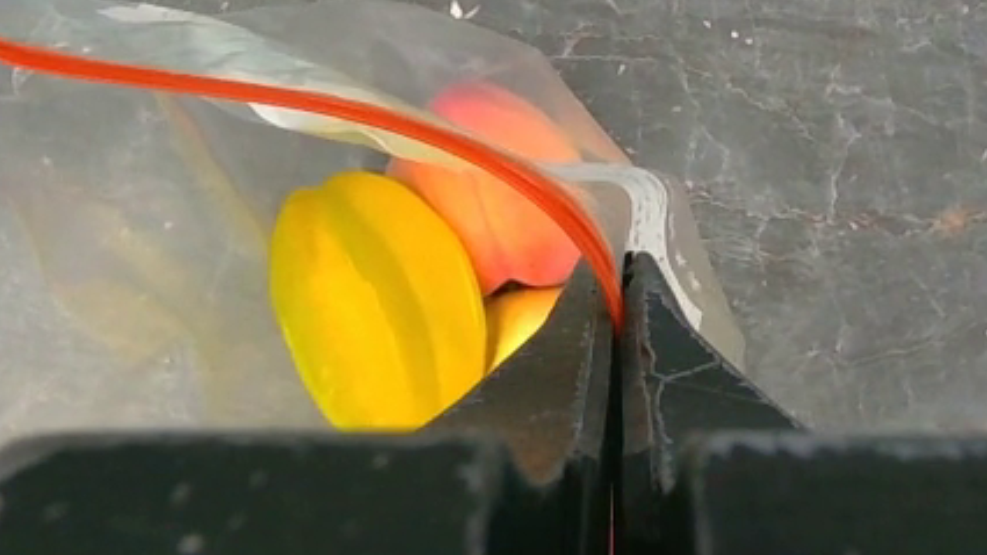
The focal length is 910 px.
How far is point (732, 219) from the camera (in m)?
0.401
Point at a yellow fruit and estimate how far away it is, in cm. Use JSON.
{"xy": [375, 291], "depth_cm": 27.2}
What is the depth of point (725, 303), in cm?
39.4
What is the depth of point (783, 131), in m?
0.412
